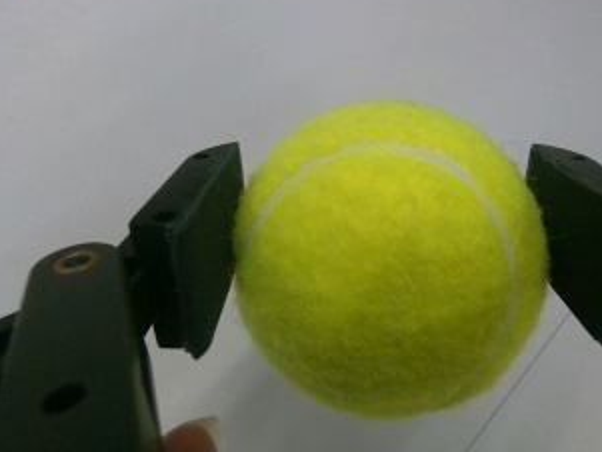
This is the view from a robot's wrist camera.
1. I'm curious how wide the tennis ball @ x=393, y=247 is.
The tennis ball @ x=393, y=247: about 7 centimeters.
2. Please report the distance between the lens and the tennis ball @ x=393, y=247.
8 centimeters or so.
